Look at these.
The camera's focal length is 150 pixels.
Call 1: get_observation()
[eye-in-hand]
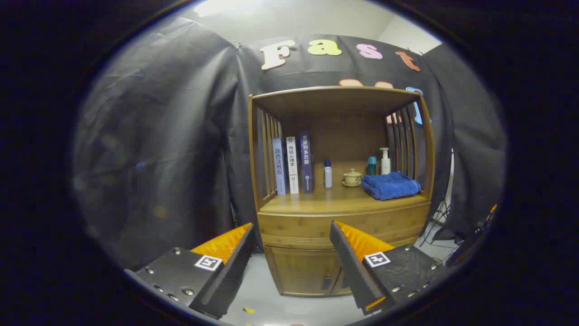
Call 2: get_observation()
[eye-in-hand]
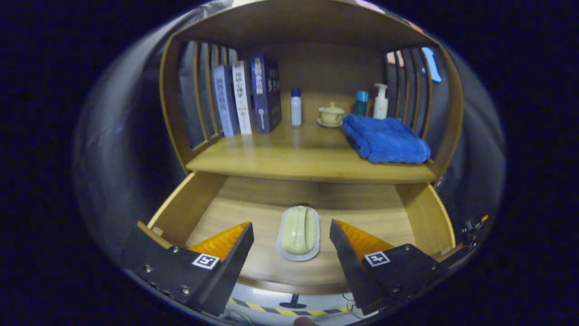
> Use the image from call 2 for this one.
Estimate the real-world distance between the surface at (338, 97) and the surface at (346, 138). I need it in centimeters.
20.7 cm
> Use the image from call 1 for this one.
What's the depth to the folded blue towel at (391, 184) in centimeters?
39.2 cm
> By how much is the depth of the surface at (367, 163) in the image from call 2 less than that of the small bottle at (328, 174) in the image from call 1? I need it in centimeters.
37.8 cm
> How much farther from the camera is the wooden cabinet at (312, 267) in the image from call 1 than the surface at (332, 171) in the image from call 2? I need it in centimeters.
16.3 cm
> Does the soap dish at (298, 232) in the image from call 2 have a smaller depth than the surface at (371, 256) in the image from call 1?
nope
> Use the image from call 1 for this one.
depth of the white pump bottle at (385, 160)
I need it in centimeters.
57.2 cm
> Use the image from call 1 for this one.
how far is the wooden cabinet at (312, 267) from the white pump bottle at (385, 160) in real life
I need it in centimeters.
57.8 cm
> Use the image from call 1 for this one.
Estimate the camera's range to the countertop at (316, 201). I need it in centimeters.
47.0 cm
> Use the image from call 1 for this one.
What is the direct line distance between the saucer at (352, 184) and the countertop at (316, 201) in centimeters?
21.7 cm
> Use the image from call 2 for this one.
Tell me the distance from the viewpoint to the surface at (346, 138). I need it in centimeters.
36.1 cm
